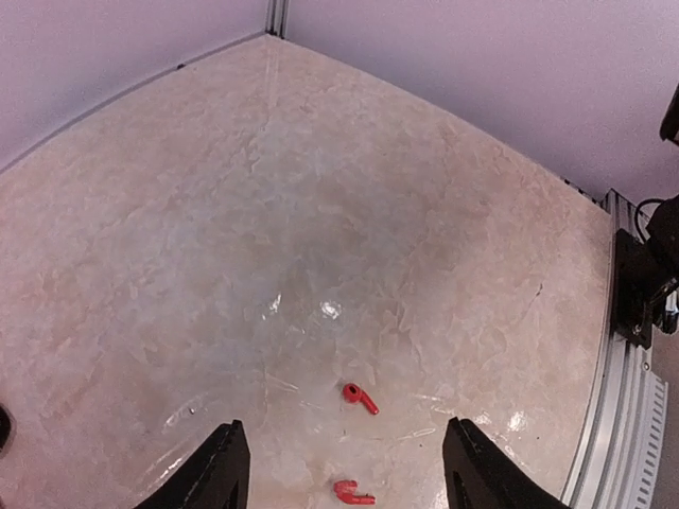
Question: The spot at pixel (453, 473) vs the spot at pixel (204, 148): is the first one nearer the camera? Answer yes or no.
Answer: yes

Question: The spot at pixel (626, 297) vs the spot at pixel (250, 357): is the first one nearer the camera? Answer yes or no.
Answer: no

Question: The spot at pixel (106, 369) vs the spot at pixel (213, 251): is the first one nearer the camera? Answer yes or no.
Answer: yes

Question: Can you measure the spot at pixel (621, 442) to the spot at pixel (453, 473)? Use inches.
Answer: Approximately 13.4 inches.

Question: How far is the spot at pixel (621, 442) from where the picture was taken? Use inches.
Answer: That's 10.6 inches.

